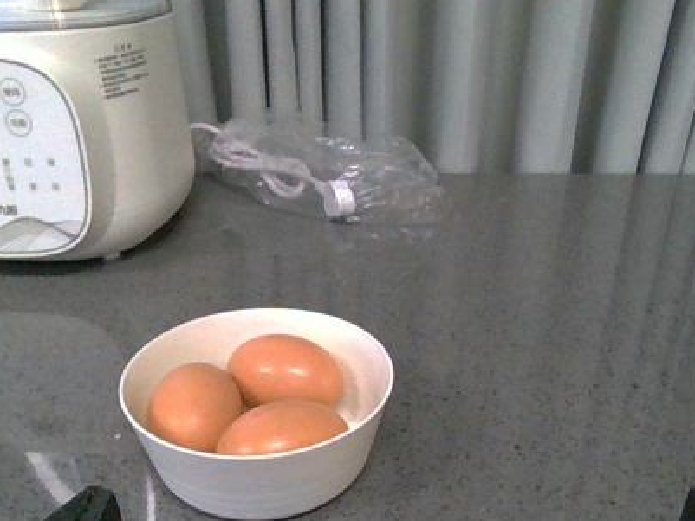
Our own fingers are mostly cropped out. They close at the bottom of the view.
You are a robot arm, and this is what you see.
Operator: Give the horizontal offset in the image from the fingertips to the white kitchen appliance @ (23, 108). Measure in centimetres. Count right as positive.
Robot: -20.0
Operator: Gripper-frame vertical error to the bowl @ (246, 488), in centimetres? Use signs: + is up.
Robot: -10.7
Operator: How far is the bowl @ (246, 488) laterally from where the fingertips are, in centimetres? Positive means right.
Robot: -4.0
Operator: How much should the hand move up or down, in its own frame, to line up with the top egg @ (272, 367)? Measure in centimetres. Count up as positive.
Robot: -9.4
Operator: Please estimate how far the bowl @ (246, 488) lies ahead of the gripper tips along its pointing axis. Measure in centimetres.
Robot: 12.5
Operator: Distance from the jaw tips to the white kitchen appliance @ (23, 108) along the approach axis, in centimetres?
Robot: 36.6
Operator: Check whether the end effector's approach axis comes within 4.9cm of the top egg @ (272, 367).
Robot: Nope.
